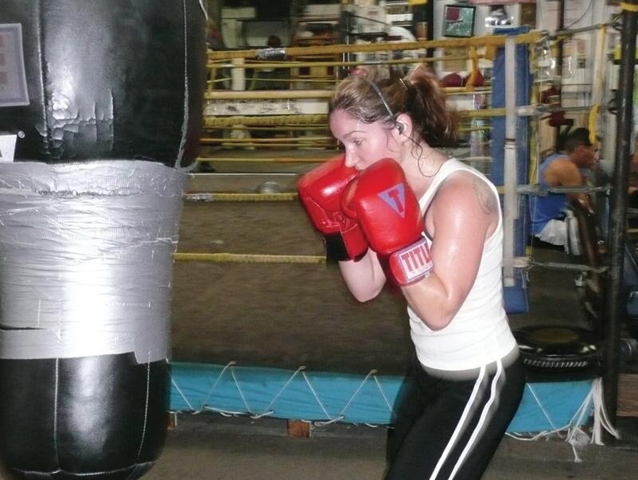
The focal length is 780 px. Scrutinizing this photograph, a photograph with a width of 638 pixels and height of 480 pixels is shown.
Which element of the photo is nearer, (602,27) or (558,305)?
(602,27)

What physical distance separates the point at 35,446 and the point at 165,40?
776 millimetres

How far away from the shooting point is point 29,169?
1.38 meters

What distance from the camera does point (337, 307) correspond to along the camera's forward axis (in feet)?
13.6

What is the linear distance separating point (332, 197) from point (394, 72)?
325 mm

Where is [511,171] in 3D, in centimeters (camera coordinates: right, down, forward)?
(93, -33, 375)

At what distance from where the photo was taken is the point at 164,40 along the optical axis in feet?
4.69

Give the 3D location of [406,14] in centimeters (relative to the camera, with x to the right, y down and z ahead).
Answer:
(98, -253, 875)

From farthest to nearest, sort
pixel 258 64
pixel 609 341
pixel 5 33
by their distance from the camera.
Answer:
pixel 258 64 > pixel 609 341 > pixel 5 33

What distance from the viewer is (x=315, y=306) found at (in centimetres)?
417

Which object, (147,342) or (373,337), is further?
(373,337)

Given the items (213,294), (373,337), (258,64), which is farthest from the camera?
(258,64)

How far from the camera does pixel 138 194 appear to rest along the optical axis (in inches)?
57.2

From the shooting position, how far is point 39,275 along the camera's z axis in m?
1.41

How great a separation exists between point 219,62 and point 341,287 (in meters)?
3.02

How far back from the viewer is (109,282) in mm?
1428

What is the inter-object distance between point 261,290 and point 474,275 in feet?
10.0

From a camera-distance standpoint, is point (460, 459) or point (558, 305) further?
point (558, 305)

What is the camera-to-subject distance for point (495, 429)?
5.46ft

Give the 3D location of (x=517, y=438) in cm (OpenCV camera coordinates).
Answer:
(76, 76, 301)

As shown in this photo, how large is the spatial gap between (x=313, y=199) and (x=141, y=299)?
1.78 feet

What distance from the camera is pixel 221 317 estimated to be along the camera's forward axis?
13.2 ft

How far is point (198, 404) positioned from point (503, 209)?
178 cm
